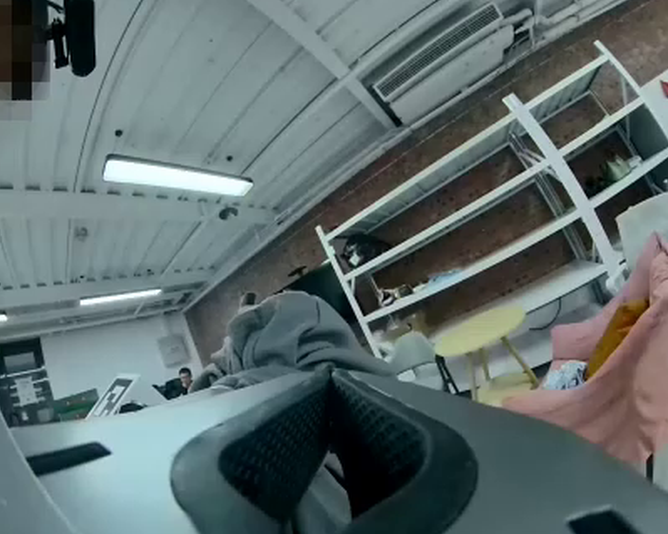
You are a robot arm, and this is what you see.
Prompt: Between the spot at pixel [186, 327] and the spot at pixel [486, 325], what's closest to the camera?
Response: Of the two, the spot at pixel [186, 327] and the spot at pixel [486, 325], the one nearest the camera is the spot at pixel [486, 325].

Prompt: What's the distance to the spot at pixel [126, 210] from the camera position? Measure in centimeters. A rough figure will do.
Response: In camera coordinates, the spot at pixel [126, 210] has a depth of 210 cm.

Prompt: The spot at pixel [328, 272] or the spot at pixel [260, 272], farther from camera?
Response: In terms of distance to the camera, between the spot at pixel [328, 272] and the spot at pixel [260, 272] the larger belongs to the spot at pixel [260, 272].

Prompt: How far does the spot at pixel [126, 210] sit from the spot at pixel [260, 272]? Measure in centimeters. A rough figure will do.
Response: The distance separating the spot at pixel [260, 272] and the spot at pixel [126, 210] is roughly 223 cm.

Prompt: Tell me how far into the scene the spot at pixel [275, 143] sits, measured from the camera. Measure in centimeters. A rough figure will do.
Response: The depth at the spot at pixel [275, 143] is 230 cm.

